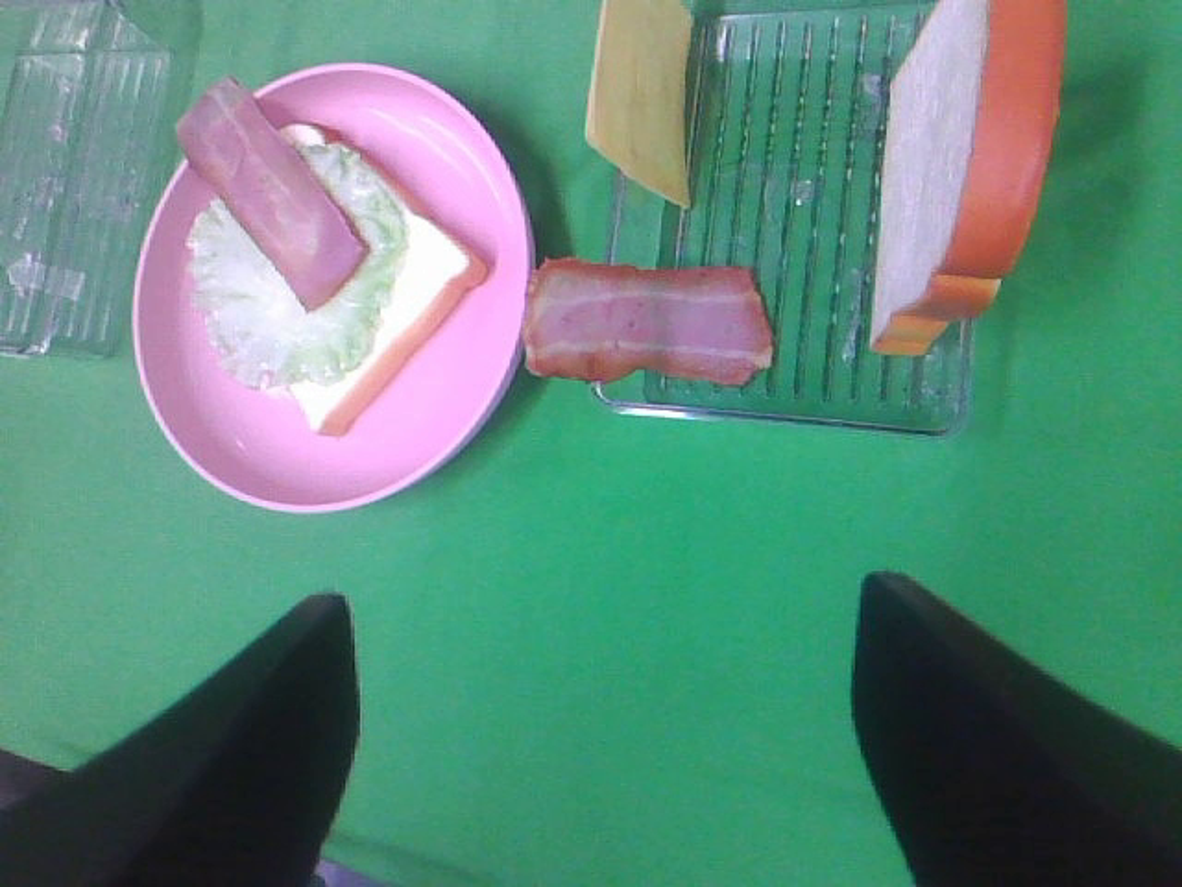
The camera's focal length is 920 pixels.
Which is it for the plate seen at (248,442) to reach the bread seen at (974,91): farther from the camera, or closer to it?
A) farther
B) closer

B)

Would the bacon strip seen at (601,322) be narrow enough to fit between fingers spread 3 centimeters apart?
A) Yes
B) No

B)

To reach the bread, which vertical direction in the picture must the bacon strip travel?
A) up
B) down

A)

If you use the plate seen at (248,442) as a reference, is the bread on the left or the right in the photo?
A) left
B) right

B)

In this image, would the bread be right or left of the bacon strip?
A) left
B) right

B)

